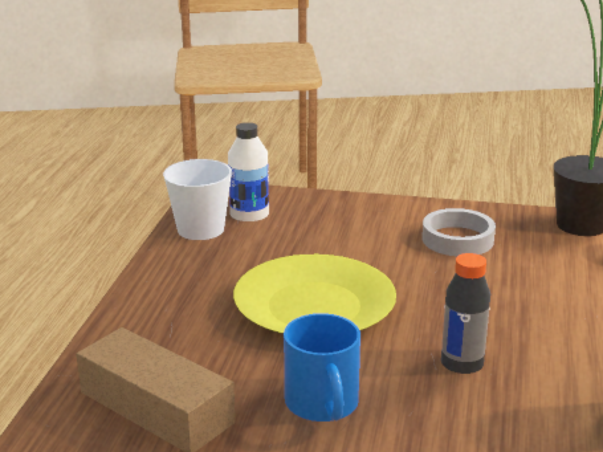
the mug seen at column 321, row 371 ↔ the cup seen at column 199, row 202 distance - 0.41 metres
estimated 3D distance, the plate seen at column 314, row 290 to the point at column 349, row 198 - 0.28 metres
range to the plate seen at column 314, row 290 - 1.20 metres
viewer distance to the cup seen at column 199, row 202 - 1.29 metres
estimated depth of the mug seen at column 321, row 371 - 0.95 metres
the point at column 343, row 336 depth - 1.01 metres
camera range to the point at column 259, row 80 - 2.92 metres
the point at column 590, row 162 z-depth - 1.32 metres
